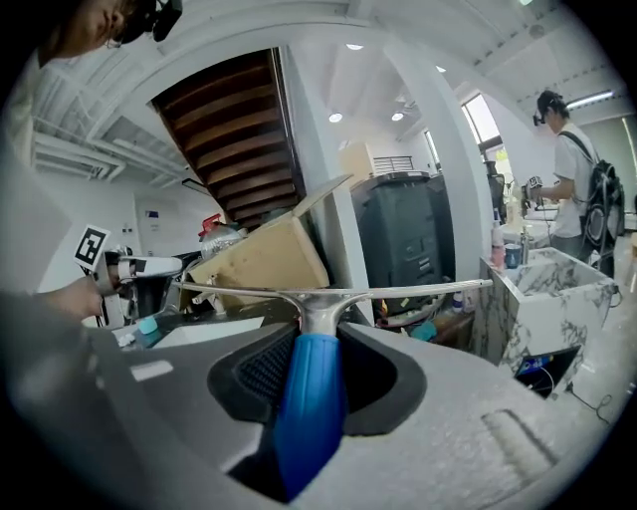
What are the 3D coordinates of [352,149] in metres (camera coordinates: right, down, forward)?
(0.460, -1.411, 1.841)

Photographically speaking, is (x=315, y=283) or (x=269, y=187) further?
(x=269, y=187)

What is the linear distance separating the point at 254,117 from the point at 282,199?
1277mm

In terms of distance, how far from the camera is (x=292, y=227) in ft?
1.66

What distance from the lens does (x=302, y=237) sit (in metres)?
0.53

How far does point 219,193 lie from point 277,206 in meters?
0.90

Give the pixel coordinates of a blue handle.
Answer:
(310,397)

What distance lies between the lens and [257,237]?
50.2 cm

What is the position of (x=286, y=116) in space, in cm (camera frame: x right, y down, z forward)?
(-38.2, -153.2, 134.3)

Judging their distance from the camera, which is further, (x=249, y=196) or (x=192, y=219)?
(x=192, y=219)

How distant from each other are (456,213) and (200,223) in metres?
3.88

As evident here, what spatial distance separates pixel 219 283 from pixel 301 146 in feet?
5.38

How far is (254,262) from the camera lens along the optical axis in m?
0.53

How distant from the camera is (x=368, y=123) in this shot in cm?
460.9

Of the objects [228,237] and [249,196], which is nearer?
[228,237]

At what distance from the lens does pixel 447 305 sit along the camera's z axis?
89.5 centimetres

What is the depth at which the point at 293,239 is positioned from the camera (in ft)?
1.70

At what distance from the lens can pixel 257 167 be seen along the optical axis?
5.505ft

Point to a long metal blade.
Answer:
(399, 293)
